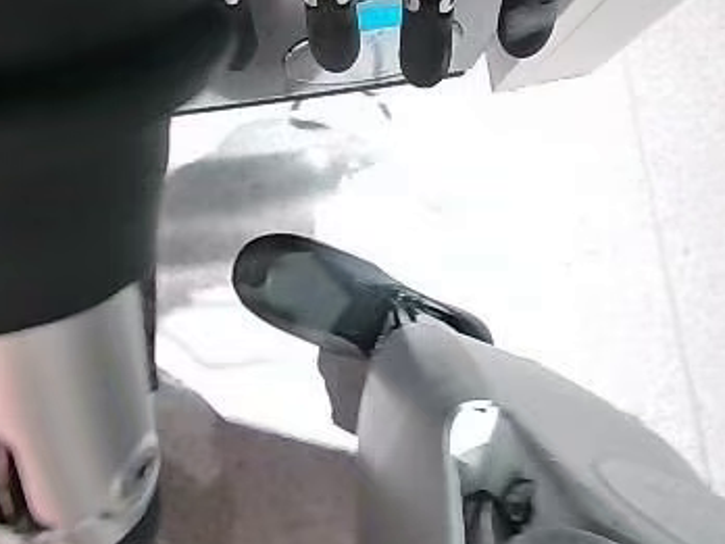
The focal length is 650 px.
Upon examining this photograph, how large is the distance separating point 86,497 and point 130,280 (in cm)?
3.0

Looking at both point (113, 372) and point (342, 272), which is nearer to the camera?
point (113, 372)

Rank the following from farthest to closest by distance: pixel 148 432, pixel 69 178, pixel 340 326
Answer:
1. pixel 340 326
2. pixel 148 432
3. pixel 69 178

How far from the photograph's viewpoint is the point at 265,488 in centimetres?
51.2

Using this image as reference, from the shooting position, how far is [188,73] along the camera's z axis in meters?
0.06

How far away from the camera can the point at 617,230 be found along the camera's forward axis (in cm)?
52.9

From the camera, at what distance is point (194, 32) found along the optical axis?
0.197 ft

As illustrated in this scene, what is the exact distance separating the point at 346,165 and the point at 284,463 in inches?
9.37

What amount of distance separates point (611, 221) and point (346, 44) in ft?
1.33

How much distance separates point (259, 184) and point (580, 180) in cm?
25.8

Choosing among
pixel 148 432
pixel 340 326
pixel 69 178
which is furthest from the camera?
pixel 340 326

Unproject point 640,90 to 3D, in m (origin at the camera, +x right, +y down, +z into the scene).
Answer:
(0.225, -0.148, 0.533)

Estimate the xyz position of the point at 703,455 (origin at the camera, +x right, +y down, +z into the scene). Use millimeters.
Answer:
(260, 139, 524)

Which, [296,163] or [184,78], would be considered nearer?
[184,78]

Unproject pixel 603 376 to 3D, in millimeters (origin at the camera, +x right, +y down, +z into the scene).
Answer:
(186, 80, 524)

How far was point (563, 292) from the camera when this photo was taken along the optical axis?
527mm

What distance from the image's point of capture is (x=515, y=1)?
0.516ft

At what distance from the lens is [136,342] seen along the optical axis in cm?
7.9

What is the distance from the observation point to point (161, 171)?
0.07m

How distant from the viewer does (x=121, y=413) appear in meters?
0.08

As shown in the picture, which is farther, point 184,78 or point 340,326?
point 340,326

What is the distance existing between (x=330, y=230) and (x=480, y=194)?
4.90 inches
